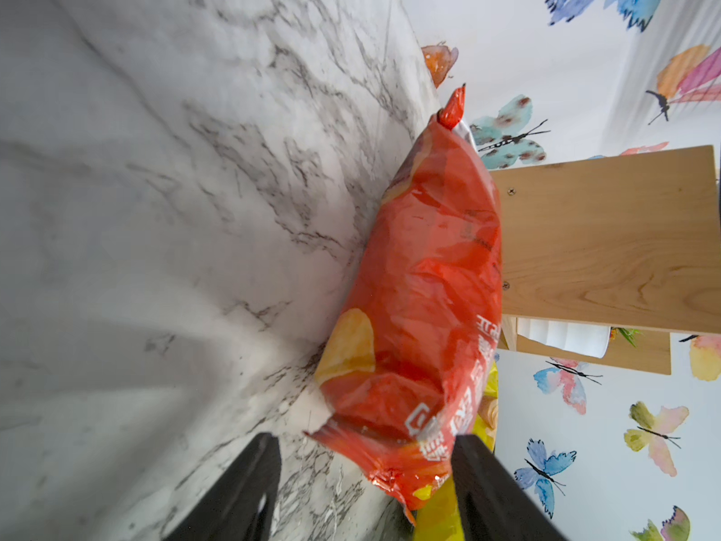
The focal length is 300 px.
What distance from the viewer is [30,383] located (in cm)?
6.4

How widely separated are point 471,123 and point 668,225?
215mm

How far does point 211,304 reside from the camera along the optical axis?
0.100 metres

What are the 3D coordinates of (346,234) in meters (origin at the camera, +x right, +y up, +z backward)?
(-0.008, 0.019, -0.171)

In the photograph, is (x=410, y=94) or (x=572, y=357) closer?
(x=410, y=94)

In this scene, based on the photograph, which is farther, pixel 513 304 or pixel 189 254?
pixel 513 304

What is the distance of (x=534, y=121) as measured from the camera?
358mm

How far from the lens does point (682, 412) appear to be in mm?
564

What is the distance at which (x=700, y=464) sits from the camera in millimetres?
539

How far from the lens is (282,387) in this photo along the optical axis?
131mm

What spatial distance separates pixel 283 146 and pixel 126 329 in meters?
0.082

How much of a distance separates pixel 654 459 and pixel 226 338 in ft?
2.737

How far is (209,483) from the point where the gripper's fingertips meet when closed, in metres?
0.056

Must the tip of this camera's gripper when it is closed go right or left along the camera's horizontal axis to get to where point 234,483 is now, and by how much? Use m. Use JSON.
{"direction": "left", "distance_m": 0.031}

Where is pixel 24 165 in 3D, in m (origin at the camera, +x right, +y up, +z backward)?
(-0.068, 0.020, -0.063)

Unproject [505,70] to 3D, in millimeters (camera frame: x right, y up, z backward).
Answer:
(141, 182, -296)

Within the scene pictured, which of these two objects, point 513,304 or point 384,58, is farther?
point 513,304

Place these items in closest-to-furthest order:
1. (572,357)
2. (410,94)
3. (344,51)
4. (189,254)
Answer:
(189,254) < (344,51) < (410,94) < (572,357)

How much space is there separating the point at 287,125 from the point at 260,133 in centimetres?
1.6

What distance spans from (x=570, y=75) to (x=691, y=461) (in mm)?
701

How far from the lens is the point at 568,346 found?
45.1cm

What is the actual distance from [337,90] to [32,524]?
0.577 feet

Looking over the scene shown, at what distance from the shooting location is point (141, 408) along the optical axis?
8.3 cm

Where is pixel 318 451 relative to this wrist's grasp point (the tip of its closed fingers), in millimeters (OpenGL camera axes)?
(-24, -36, -62)

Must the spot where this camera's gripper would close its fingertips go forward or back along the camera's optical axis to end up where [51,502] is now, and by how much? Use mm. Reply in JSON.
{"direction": "back", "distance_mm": 27}

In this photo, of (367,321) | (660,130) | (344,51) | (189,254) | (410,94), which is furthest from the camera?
(660,130)

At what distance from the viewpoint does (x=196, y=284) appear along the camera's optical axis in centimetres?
9.5
